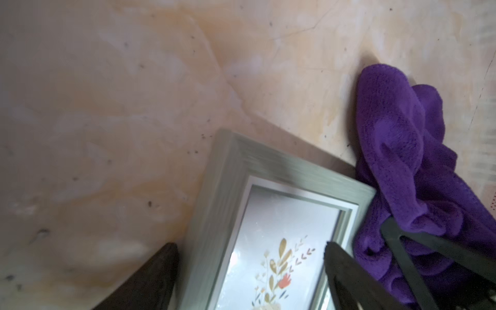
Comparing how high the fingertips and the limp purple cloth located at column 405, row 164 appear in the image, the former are lower.
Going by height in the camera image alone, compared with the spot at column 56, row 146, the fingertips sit lower.
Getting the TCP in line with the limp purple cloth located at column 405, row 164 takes 0.122 m right and 0.020 m up.
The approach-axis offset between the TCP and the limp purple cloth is 0.054 m.
